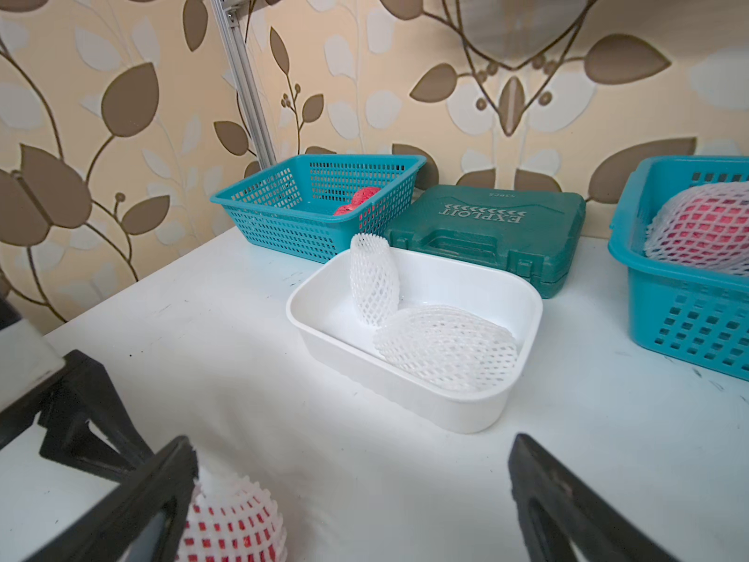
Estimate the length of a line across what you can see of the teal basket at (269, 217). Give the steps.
Real span ≈ 33.3 cm
Edges: (223, 206), (404, 209)
Span in pixels = √((404 − 223)² + (209 − 206)²) = 181 px
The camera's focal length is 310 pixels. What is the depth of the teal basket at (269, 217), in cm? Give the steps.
Distance = focal length × real span ÷ span in pixels = 310 × 33.3 ÷ 181 = 57.0 cm
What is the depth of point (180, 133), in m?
0.694
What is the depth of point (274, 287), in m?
0.516
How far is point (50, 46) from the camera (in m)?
0.515
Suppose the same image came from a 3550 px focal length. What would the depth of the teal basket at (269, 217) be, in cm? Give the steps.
Distance = focal length × real span ÷ span in pixels = 3550 × 33.3 ÷ 181 = 653.1 cm
